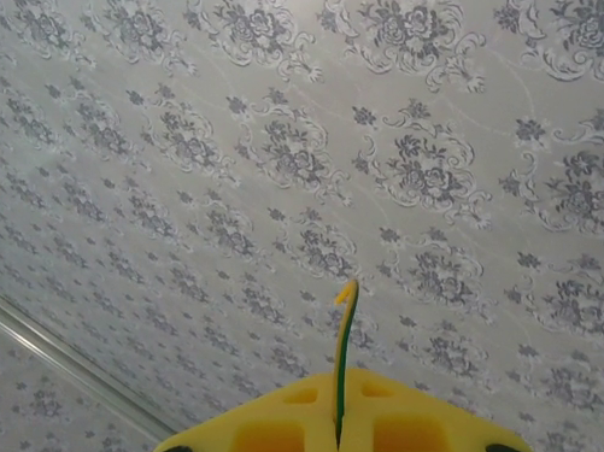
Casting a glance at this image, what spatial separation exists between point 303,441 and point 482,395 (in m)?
0.358

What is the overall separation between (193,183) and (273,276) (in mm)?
101

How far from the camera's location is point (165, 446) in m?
0.067

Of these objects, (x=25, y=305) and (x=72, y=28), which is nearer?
(x=72, y=28)

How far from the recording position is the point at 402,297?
0.344 m

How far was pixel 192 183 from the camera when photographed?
371mm

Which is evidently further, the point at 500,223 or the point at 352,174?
the point at 352,174

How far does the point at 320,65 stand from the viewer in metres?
0.253

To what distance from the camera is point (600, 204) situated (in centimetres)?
22.8

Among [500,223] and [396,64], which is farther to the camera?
[500,223]

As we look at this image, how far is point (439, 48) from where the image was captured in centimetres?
21.7

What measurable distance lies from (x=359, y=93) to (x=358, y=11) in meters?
0.043

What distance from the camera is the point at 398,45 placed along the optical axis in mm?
225

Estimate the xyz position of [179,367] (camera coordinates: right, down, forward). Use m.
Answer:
(-0.162, 0.186, 0.636)

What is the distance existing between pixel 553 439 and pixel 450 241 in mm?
217

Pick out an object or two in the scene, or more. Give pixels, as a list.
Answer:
- yellow-green cable (342,354)

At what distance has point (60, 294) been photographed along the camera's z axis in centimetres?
65.6

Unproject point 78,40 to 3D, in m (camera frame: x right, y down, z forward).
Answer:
(-0.152, -0.127, 0.326)
